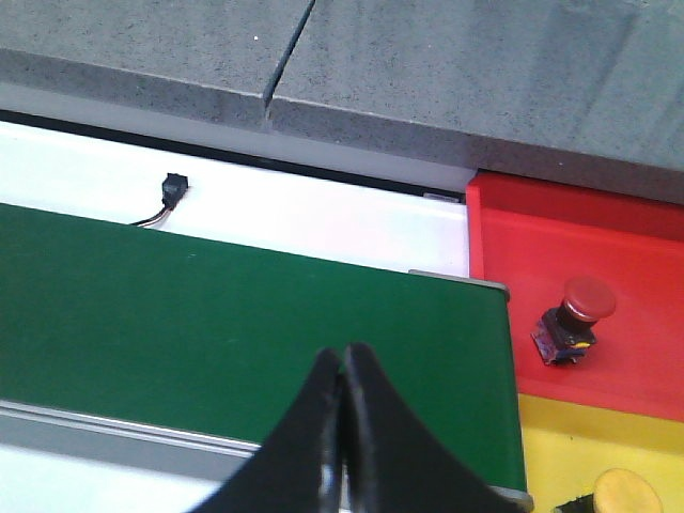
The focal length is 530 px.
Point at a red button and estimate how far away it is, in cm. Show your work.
Location: (590, 298)
Edge pixels: (564, 298), (615, 298)
Span in the image = 615 − 564 = 51 px
True span ≈ 3.7 cm
Distance from the camera = focal length × true span ÷ span in the image = 530 × 3.7 ÷ 51 = 38.5 cm
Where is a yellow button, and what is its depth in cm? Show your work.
Location: (621, 491)
Edge pixels: (594, 491), (654, 491)
Span in the image = 654 − 594 = 60 px
True span ≈ 3.3 cm
Distance from the camera = focal length × true span ÷ span in the image = 530 × 3.3 ÷ 60 = 29.1 cm
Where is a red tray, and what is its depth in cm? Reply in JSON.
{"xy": [540, 234], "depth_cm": 55.3}
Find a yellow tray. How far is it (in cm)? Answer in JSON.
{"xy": [573, 442], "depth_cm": 39.5}
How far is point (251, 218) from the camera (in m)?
0.521
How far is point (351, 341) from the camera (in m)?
0.355
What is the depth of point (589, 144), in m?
0.505
